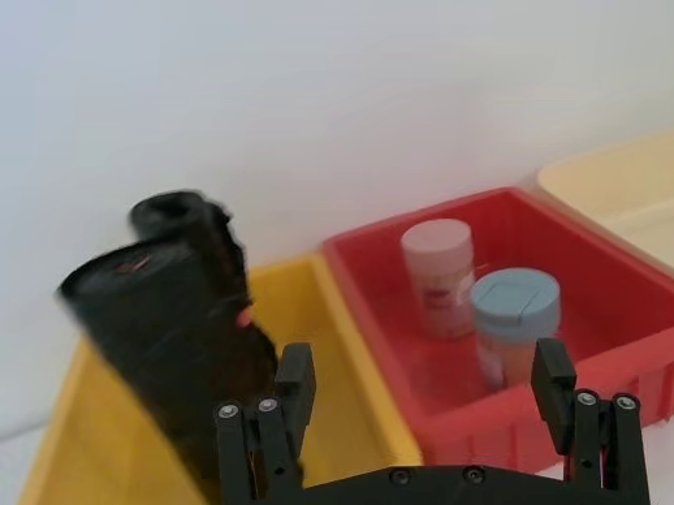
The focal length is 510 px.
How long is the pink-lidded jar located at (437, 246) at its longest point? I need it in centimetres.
9.2 centimetres

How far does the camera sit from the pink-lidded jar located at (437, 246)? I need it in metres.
0.364 metres

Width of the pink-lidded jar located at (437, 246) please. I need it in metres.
0.045 metres

